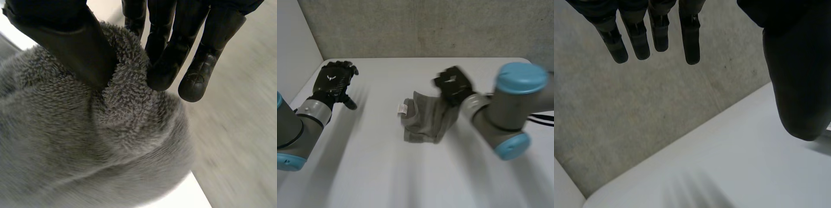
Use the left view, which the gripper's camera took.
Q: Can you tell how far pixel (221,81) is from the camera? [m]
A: Around 0.565 m.
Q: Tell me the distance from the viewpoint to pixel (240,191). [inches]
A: Around 19.5 in.
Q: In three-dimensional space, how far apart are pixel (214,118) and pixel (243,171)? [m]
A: Around 0.173 m.
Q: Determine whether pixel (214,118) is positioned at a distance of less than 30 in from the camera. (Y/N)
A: Y.
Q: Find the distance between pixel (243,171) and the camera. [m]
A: Around 0.497 m.
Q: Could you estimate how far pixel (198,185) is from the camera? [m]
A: Around 0.543 m.
